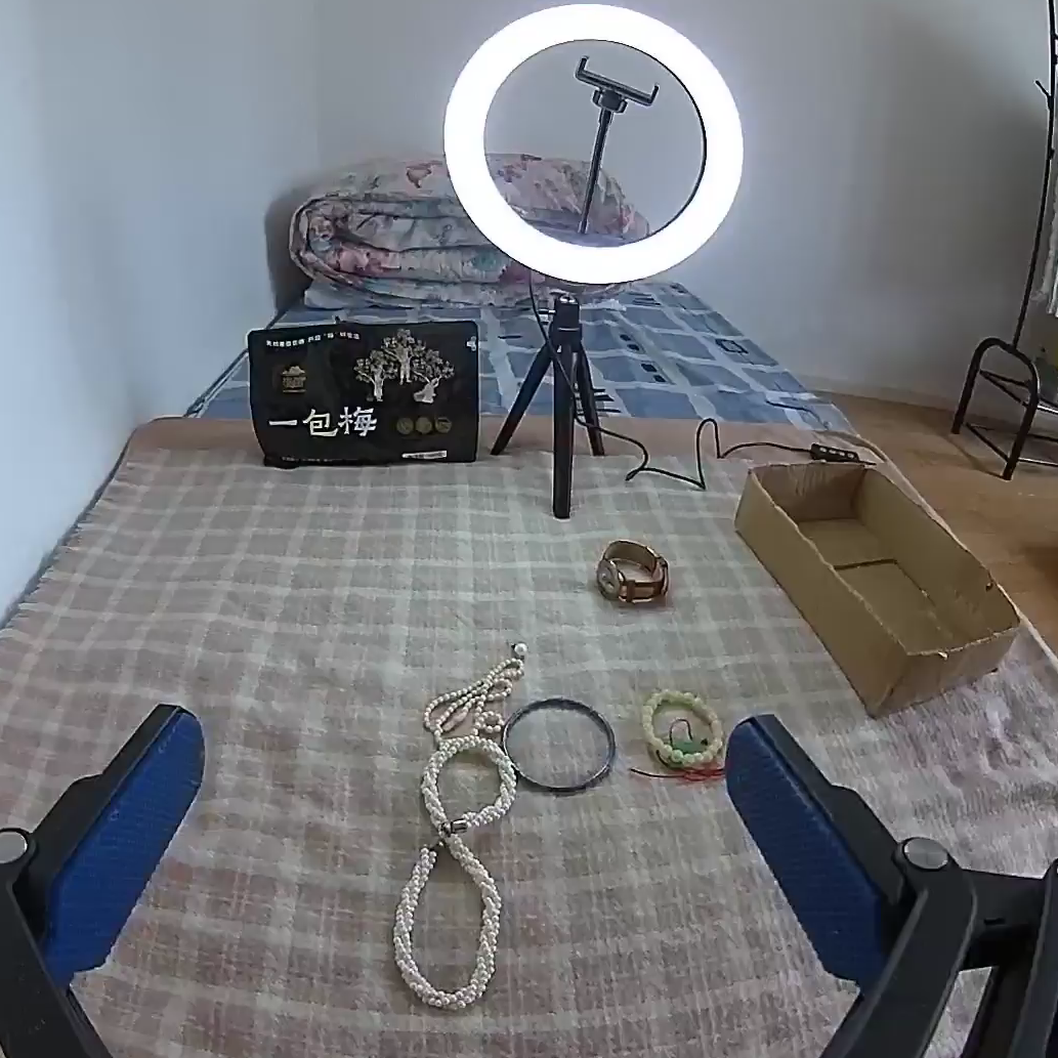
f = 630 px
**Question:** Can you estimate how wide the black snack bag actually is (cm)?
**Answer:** 14.5

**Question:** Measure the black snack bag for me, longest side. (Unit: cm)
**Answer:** 23.4

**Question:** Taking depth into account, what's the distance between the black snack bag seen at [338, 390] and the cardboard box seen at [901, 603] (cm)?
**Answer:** 58.2

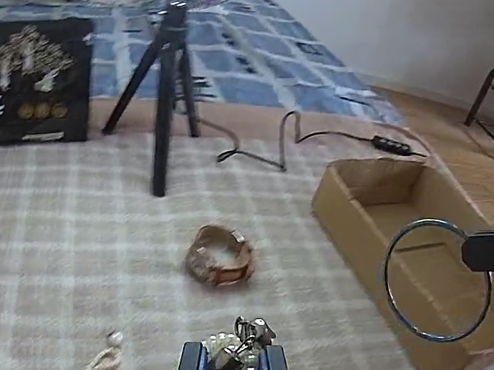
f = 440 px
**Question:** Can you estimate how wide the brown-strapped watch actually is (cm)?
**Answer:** 5.8

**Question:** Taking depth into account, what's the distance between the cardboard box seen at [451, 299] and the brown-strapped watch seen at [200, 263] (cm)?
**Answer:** 27.0

